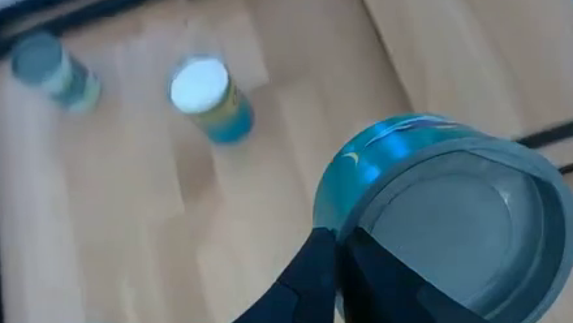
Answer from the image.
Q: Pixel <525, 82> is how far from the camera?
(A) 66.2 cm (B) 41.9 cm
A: B
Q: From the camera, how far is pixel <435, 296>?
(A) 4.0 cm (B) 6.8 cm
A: B
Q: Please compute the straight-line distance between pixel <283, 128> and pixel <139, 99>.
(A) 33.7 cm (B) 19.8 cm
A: B
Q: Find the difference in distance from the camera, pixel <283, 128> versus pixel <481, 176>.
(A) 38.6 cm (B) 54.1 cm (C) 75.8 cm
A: A
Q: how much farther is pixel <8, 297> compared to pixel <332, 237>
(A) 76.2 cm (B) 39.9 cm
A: B
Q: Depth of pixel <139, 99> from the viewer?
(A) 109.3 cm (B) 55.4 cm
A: B
